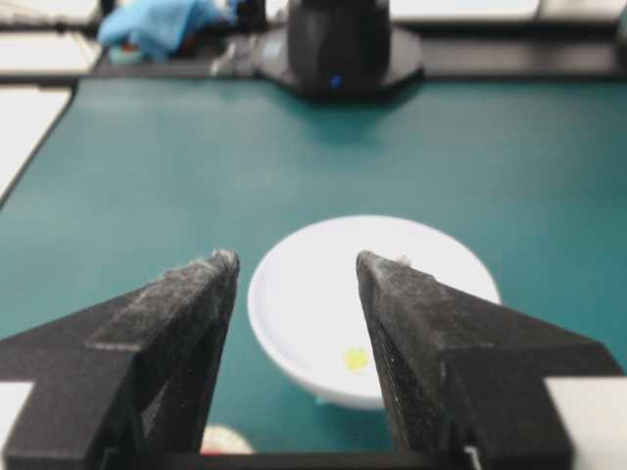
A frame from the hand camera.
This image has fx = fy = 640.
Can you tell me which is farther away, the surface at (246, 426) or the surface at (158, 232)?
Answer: the surface at (158, 232)
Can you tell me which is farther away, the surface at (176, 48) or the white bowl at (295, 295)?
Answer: the surface at (176, 48)
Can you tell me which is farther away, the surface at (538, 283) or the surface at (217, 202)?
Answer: the surface at (217, 202)
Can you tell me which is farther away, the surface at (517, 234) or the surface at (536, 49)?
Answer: the surface at (536, 49)
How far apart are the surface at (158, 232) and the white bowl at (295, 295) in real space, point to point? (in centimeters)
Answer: 16.4 cm
